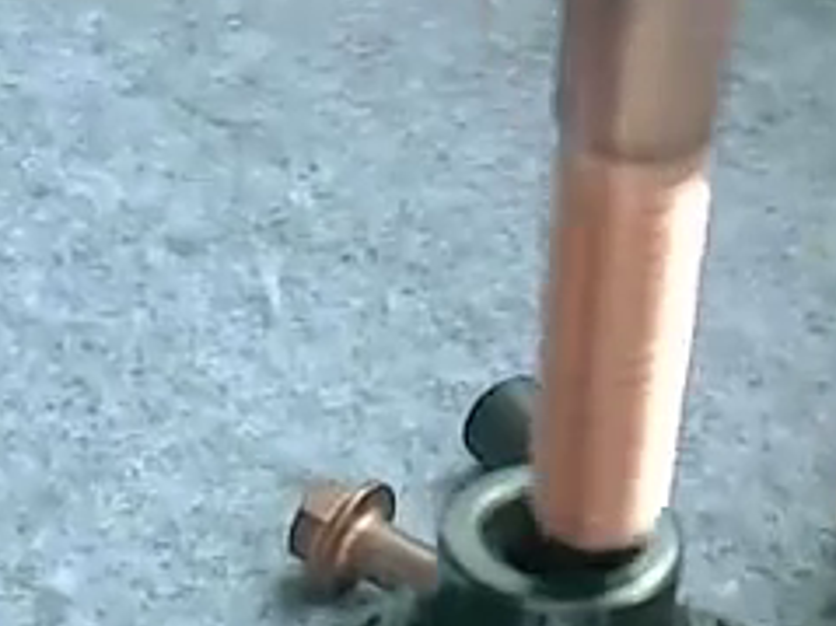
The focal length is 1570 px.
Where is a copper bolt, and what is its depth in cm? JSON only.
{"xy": [344, 540], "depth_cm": 25.3}
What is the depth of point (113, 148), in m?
0.350
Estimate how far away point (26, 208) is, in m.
0.333
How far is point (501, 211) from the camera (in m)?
0.340
